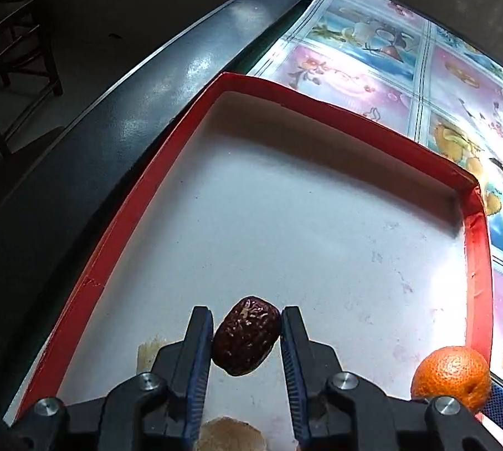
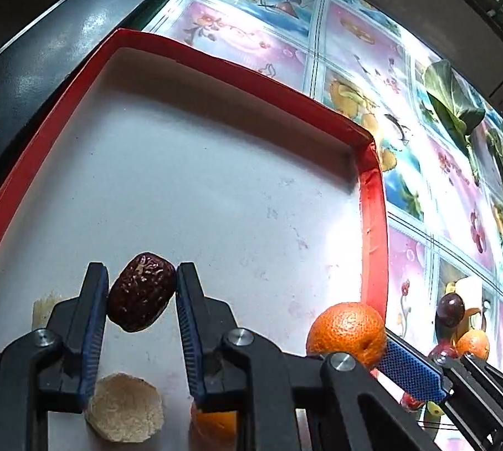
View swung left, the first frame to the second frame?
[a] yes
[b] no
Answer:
[b] no
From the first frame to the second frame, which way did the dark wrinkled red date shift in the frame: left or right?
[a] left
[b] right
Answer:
[a] left
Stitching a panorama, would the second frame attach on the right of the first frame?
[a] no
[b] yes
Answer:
[b] yes
